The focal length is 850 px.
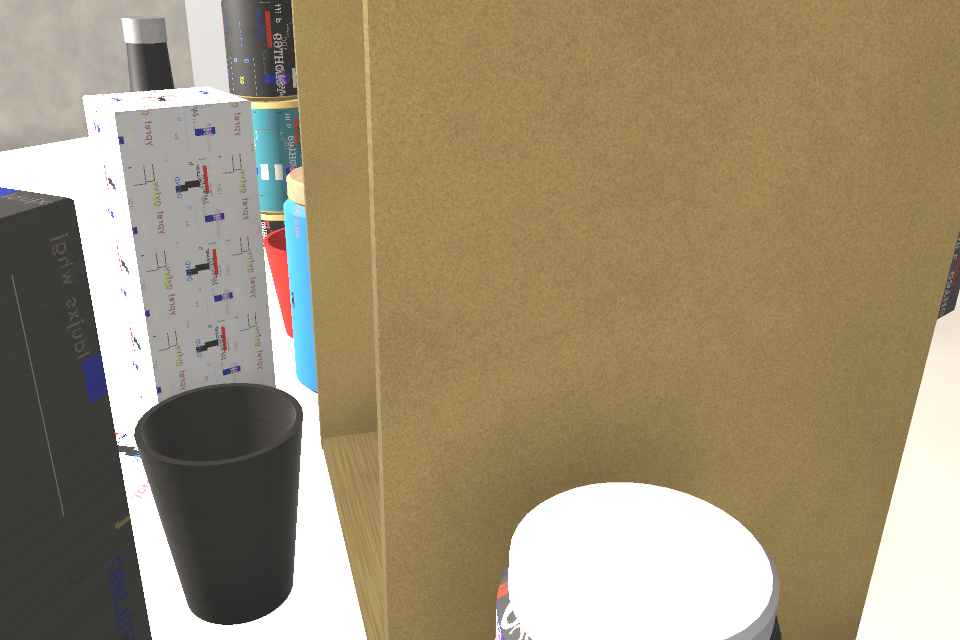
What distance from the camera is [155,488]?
0.353m

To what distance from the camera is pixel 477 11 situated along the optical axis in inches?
8.82

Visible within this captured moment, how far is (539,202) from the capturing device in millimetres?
250

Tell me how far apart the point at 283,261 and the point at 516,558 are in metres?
0.429

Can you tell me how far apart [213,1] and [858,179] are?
329.8cm

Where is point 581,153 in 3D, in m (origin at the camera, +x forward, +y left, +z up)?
(0.248, -0.030, 0.049)

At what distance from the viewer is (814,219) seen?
0.281 m

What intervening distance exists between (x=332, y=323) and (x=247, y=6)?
0.423 m

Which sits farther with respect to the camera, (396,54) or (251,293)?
(251,293)

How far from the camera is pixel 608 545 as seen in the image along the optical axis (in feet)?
0.804

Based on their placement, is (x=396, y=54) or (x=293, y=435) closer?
(x=396, y=54)

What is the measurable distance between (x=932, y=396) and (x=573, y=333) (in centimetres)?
43.4

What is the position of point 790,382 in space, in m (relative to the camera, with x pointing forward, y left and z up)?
(0.306, -0.112, -0.023)

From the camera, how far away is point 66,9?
4.153 ft

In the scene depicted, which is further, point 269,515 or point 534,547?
point 269,515

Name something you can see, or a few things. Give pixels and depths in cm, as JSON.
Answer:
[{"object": "cup", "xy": [228, 499], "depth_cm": 34.7}]

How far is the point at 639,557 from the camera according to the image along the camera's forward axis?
0.240 meters

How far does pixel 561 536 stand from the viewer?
0.815 feet
